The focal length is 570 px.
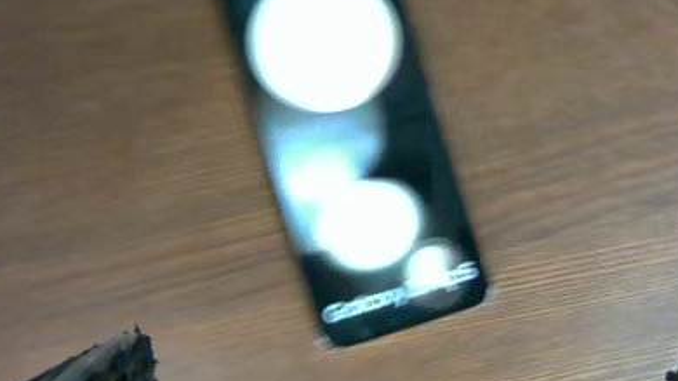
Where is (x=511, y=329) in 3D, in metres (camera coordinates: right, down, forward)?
(0.070, 0.057, 0.223)

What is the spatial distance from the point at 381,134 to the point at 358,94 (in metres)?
0.02

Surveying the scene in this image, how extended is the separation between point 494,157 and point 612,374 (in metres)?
0.10

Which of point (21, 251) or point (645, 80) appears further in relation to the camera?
point (21, 251)

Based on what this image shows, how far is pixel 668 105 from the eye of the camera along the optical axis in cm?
21.5

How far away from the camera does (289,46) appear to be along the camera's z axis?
0.750 feet

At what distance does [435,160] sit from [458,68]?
0.04 m

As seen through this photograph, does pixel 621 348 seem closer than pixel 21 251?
Yes

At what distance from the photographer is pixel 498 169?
223 mm

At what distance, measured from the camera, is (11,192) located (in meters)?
0.24

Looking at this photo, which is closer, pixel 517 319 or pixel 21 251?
pixel 517 319

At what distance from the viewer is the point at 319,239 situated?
227 millimetres

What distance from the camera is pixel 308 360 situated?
0.23 m

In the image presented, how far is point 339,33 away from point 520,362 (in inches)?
5.96

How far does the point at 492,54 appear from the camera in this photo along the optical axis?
0.22 meters

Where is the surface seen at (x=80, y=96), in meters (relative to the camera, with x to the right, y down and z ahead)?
(-0.102, -0.038, 0.242)

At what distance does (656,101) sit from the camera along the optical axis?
216 mm

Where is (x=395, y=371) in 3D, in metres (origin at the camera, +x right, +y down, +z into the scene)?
(0.023, 0.073, 0.228)

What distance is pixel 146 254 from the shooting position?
23.9 cm

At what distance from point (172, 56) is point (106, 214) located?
6.8cm

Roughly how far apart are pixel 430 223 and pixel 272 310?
72 millimetres
